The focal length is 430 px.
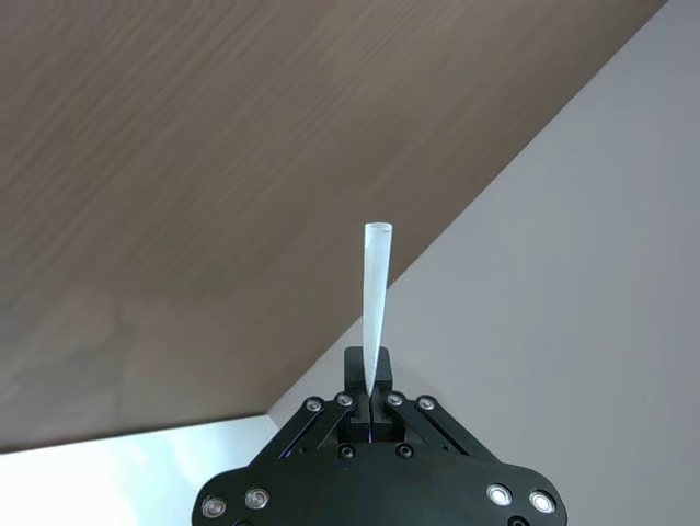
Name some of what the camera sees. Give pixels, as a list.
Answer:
- straw [375,297]

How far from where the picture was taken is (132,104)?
22.2 cm

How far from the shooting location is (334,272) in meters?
0.475

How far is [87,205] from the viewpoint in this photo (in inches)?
9.69

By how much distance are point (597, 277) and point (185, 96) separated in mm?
442

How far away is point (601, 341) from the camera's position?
1.501ft

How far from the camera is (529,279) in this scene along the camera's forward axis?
50.2 cm

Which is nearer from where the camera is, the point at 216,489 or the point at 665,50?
the point at 216,489

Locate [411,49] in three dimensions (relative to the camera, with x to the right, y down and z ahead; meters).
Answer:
(0.044, -0.152, 0.308)

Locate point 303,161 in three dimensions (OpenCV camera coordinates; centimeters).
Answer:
(-3.5, -7.7, 32.8)

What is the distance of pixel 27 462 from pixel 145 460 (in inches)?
4.78

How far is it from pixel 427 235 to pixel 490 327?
134 mm

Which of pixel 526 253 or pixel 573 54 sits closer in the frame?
pixel 573 54

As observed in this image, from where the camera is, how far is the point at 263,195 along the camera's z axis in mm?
330

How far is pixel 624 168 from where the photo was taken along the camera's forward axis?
0.470 m

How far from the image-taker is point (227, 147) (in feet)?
0.913

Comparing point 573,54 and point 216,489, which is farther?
point 573,54

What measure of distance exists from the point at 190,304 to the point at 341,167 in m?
0.175
